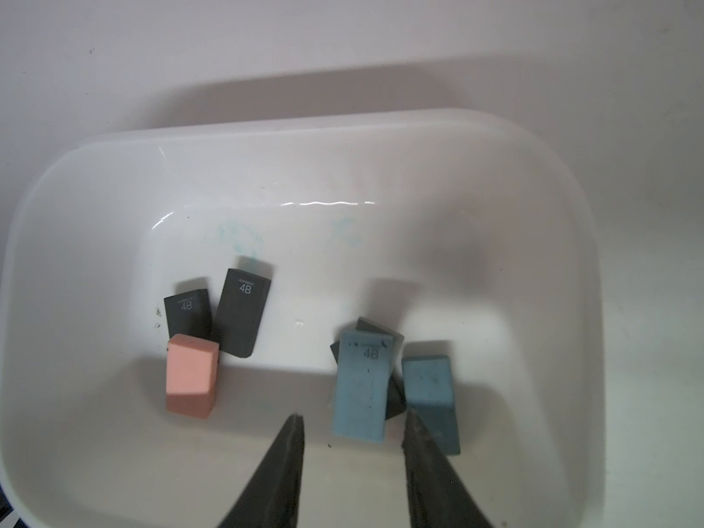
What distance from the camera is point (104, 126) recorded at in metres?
0.215

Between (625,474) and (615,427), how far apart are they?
0.069 feet

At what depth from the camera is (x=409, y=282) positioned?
0.167m

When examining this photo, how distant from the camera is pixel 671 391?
0.477ft

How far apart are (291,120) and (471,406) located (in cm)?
15.7

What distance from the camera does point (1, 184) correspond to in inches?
8.98

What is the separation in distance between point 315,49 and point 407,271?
146 millimetres

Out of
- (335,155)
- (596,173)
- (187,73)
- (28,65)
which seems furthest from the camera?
(28,65)

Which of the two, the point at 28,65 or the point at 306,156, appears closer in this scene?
the point at 306,156

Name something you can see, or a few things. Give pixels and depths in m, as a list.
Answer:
- storage box (78, 196): 0.151 m

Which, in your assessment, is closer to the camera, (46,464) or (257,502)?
(257,502)

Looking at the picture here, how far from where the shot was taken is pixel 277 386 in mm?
177

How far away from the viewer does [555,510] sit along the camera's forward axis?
10.2 centimetres

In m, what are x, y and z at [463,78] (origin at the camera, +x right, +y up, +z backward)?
(0.065, 0.101, -0.173)

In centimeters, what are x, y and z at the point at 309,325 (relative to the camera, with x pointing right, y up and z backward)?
(-2.5, -3.4, -17.6)

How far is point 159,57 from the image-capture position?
211 mm

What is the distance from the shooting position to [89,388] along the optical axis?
0.549 ft

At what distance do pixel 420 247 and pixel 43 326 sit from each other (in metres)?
0.198
